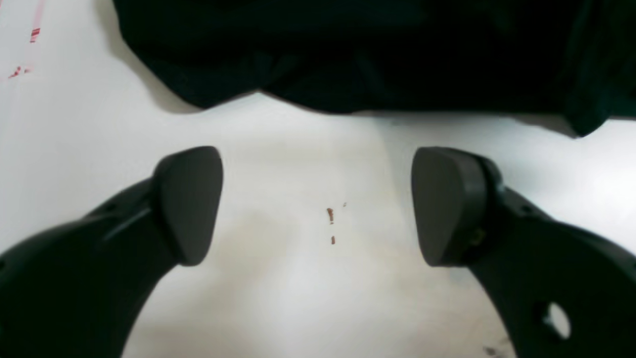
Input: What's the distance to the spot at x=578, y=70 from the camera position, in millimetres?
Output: about 169 mm
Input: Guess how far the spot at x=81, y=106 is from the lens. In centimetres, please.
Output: about 21.8 cm
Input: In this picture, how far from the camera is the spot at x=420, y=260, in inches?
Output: about 6.7 in
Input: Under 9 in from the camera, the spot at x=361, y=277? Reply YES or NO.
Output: YES
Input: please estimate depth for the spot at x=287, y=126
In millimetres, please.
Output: about 200 mm
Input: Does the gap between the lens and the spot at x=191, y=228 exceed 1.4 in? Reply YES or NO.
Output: YES
